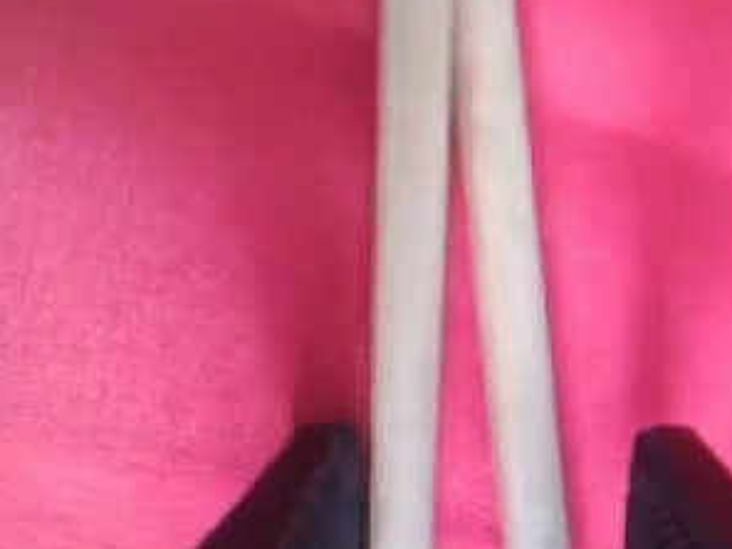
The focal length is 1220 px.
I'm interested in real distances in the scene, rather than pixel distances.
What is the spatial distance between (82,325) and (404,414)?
0.03 meters

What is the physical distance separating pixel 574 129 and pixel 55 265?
0.164ft

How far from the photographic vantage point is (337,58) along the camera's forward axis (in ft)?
0.37

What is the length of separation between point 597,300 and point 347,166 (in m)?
0.03

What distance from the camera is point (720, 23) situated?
0.390 ft

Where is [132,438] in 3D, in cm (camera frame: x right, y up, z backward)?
(-2.1, -1.5, -11.7)

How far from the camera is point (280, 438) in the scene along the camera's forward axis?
12.0 cm

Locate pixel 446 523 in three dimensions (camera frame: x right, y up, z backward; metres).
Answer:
(0.008, -0.025, -0.123)

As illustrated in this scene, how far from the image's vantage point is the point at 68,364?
0.11 meters

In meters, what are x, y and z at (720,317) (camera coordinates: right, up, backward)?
(0.037, -0.005, -0.126)

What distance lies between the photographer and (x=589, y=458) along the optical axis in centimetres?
12.7

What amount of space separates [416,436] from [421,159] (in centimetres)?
2.7

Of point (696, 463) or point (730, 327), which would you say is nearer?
point (696, 463)

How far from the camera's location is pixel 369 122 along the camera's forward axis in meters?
0.11

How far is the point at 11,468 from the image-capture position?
0.378 feet

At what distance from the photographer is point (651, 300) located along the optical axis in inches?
4.90

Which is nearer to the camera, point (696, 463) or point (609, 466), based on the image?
point (696, 463)

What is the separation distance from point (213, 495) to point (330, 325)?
19 mm

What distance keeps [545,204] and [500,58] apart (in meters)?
0.02

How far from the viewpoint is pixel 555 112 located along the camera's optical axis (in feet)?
0.39
